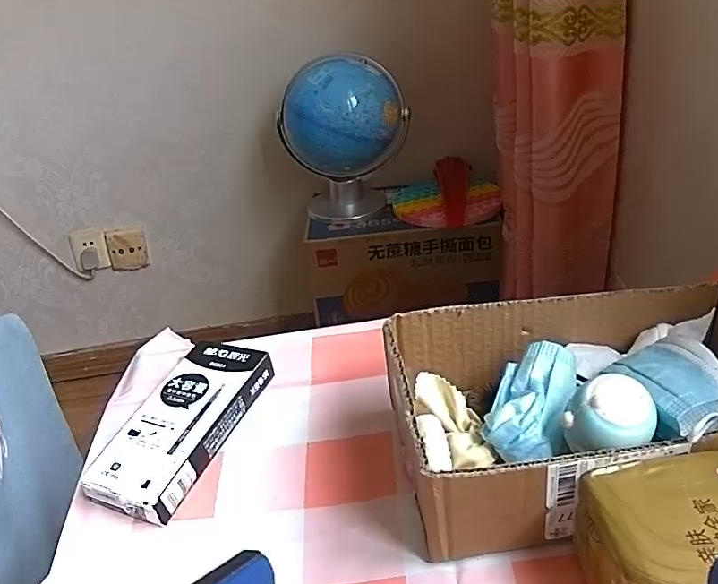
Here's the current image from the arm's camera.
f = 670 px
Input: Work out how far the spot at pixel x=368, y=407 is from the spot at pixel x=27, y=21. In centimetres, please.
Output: 112 cm
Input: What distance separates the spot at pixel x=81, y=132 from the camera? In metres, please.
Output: 1.22 m
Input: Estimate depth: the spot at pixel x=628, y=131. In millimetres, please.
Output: 856 mm
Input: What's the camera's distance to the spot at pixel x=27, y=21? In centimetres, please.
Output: 110 cm
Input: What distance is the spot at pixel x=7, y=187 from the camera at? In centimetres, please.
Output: 126 cm
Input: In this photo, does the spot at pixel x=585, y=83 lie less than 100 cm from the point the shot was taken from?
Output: yes
